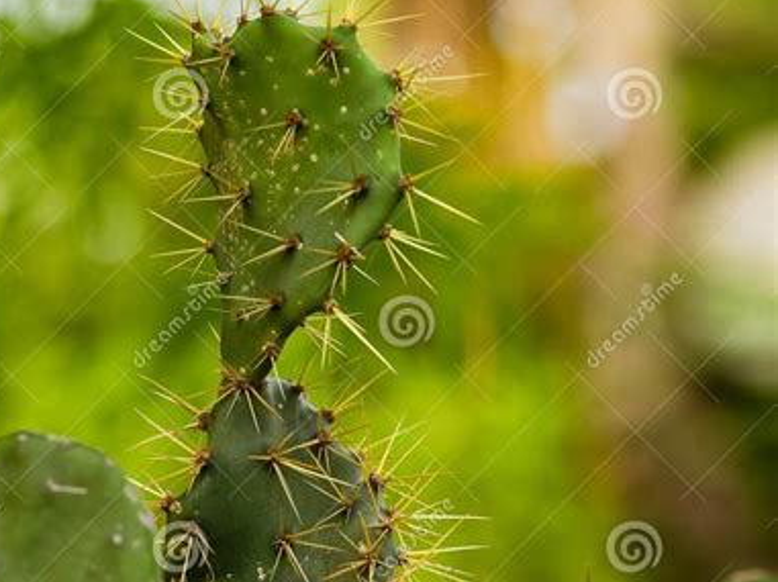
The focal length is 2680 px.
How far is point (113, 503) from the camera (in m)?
0.645
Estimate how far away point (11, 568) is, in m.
0.638
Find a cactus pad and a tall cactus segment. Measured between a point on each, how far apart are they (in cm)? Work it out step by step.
Cactus pad: pixel (293, 170), depth ≈ 76.9 cm
Tall cactus segment: pixel (266, 444), depth ≈ 76.4 cm
Offset in the image plane ≈ 7.9 cm
Depth offset = 76.9 − 76.4 = 0.5 cm
Distance = √(offset in the image plane² + depth offset²) = √(7.9² + 0.5²) = 7.9 cm
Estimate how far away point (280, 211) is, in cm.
77.0
